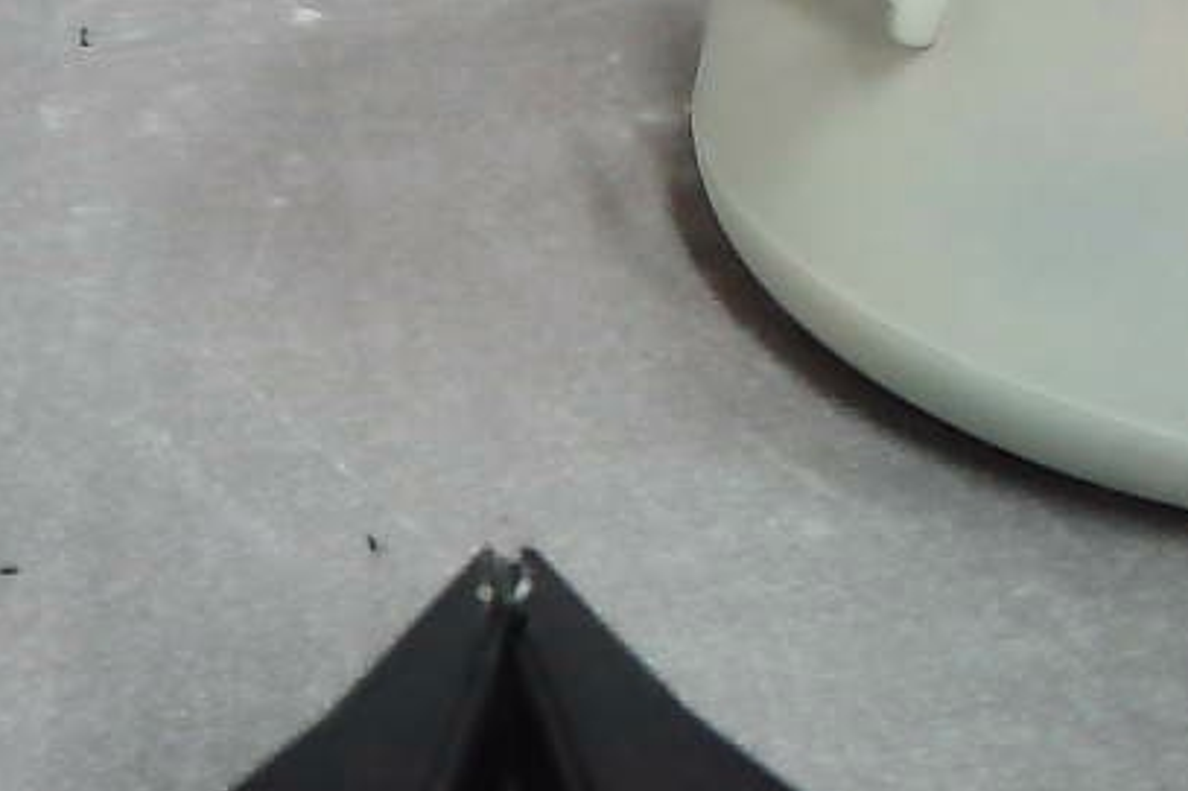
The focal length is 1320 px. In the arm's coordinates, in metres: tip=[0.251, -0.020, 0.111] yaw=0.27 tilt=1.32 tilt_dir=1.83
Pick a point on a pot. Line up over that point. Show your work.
Pot: pixel (1069, 179)
Spot straight below the gripper: below the image
Gap right in the image: about 0.102 m
Gap up in the image: about 0.117 m
Image right, in the arm's axes = (cos(yaw), sin(yaw)) = (cos(0.27), sin(0.27)) = (0.964, 0.267)
Image up, in the arm's axes = (-sin(yaw), cos(yaw)) = (-0.267, 0.964)
Move = gap right * image right + gap up * image up = 0.102 * (0.964, 0.267) + 0.117 * (-0.267, 0.964) = (0.067, 0.140) m
New position = tip + move = (0.251, -0.020) + (0.067, 0.140) = (0.318, 0.120) m
Length of the move = sqrt(0.067^2 + 0.140^2) = 0.155 m
Lined up to begin with (within 0.02 m)? 0.155 >= 0.02, so no
